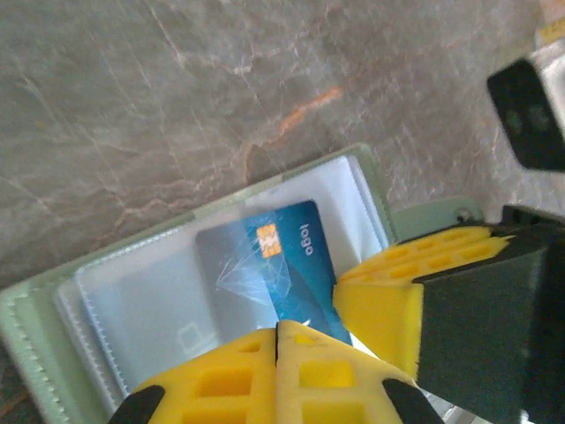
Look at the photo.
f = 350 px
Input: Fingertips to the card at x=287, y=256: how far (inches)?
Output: 1.6
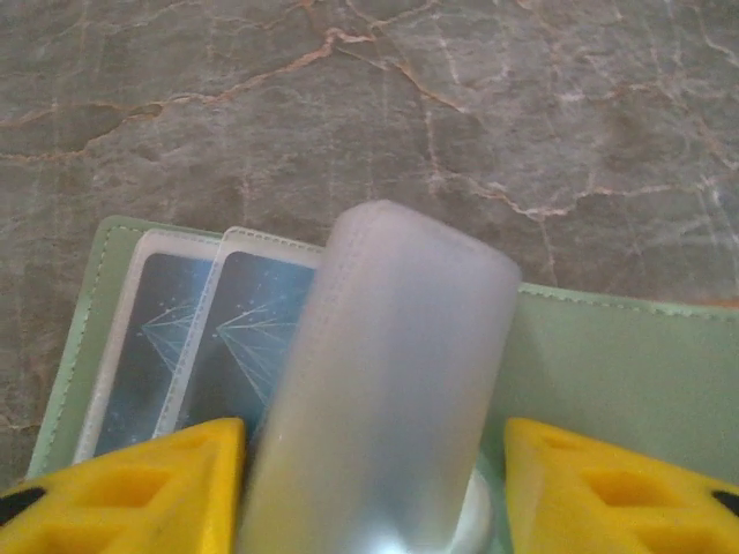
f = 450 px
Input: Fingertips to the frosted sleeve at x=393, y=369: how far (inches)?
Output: 0.9
